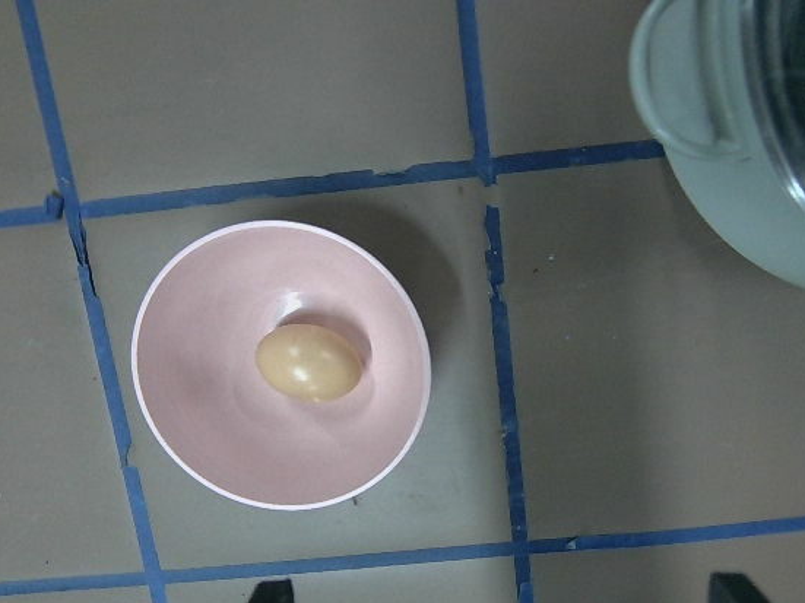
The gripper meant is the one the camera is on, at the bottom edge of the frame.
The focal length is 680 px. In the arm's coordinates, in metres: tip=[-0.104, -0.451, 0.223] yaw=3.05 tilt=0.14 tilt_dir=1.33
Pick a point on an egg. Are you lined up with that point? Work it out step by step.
Egg: pixel (304, 361)
Where the gripper would land: (473, 349)
Error right in the picture ≈ -0.094 m
Error up in the picture ≈ 0.002 m
Picture right, in the arm's axes = (cos(yaw), sin(yaw)) = (cos(3.05), sin(3.05)) = (-0.996, 0.091)
Picture up, in the arm's axes = (-sin(yaw), cos(yaw)) = (-0.091, -0.996)
Move = error right × picture right + error up × picture up = -0.094 × (-0.996, 0.091) + 0.002 × (-0.091, -0.996) = (0.093, -0.011) m
Target = tip + move = (-0.104, -0.451) + (0.093, -0.011) = (-0.011, -0.462) m
Distance to move = √(0.093² + (-0.011)²) = 0.094 m
Lined up (within 0.02 m)? 0.094 ≥ 0.02, so no
